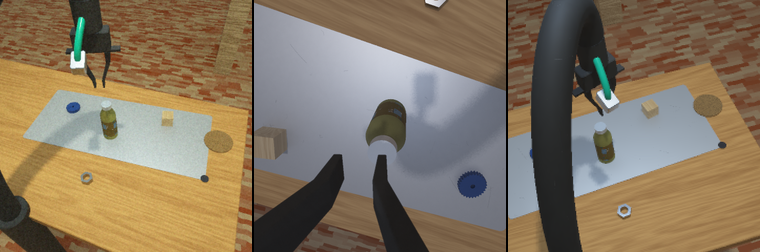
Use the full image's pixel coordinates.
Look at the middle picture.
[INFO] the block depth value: 32.7 cm.
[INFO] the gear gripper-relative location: 14.2 cm to the right, then 17.9 cm down, then 22.3 cm forward.
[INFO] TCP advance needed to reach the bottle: 12.5 cm.
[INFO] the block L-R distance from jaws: 18.1 cm to the left.
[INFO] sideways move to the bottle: 0.4 cm to the right.
